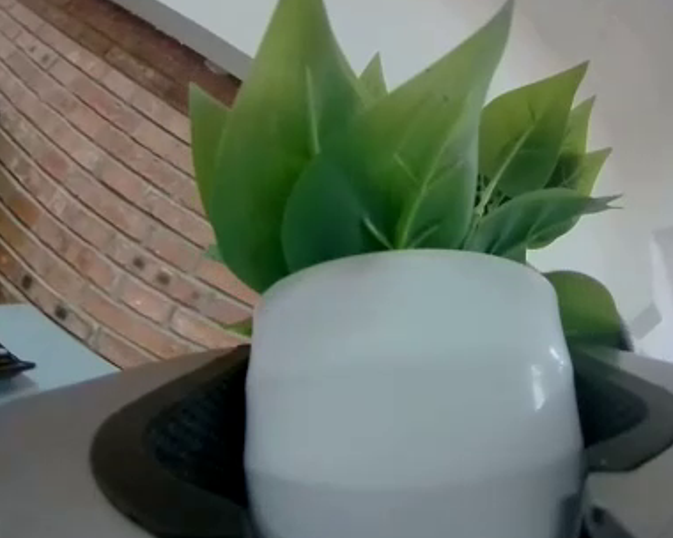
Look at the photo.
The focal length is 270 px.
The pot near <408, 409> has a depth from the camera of 0.058m.
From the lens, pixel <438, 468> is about 0.051m away.
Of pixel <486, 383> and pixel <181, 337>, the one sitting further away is pixel <181, 337>.
